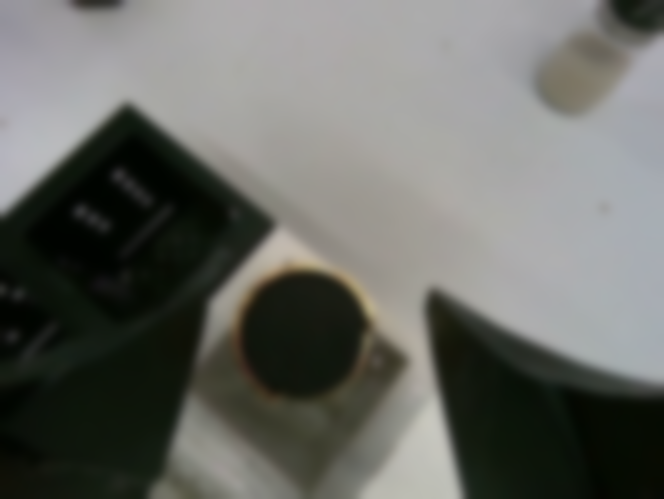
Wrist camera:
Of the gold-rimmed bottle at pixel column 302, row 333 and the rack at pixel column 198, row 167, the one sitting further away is the rack.
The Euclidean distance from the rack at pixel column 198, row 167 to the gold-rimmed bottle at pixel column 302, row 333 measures 123 mm.
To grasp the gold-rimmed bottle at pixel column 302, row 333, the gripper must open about 42 mm.
